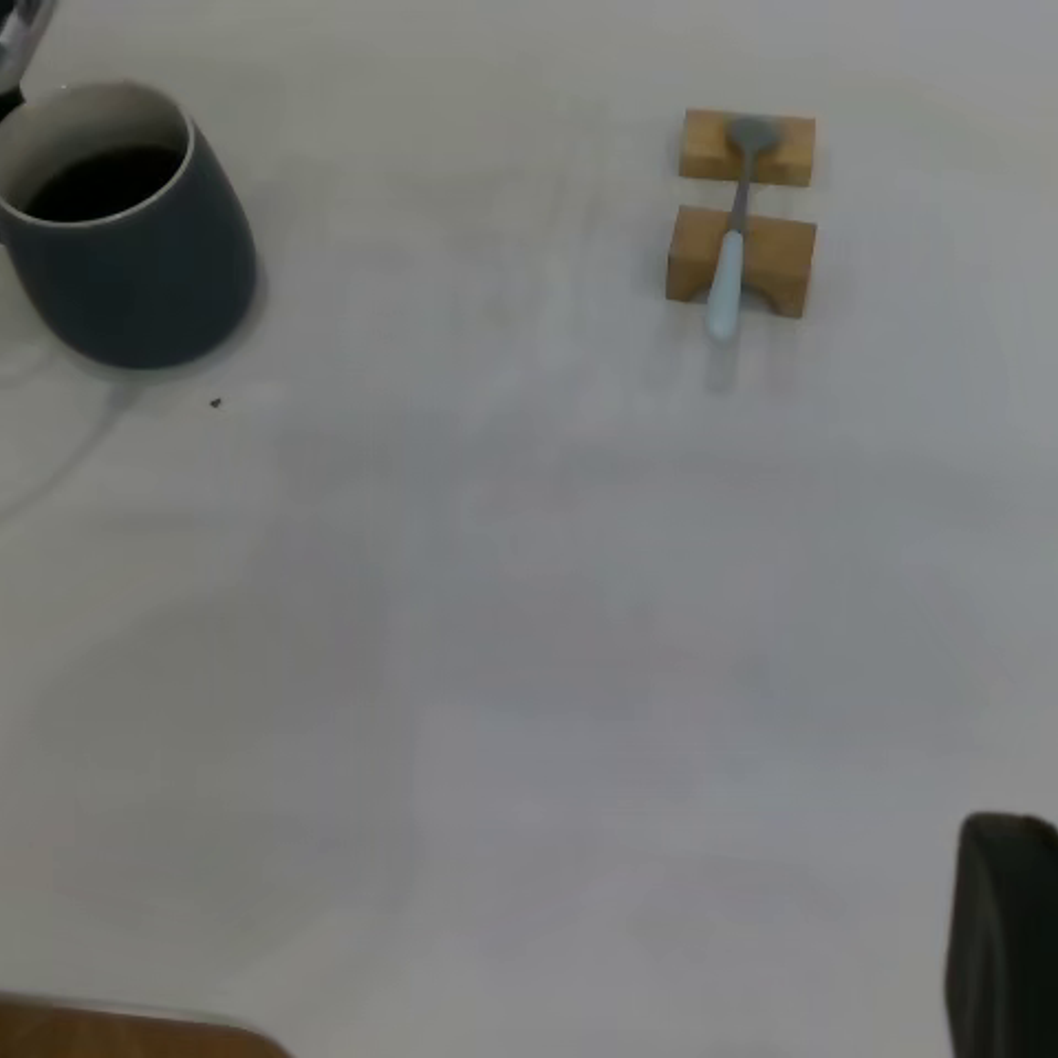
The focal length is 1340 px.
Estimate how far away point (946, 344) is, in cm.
57.5
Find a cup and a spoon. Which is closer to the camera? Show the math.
Cup: pixel (120, 219), depth ≈ 49.6 cm
Spoon: pixel (752, 137), depth ≈ 62.4 cm
Compare the depths: 49.6 < 62.4
Answer: cup
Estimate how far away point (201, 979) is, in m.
0.446
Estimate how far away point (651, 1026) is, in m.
0.439
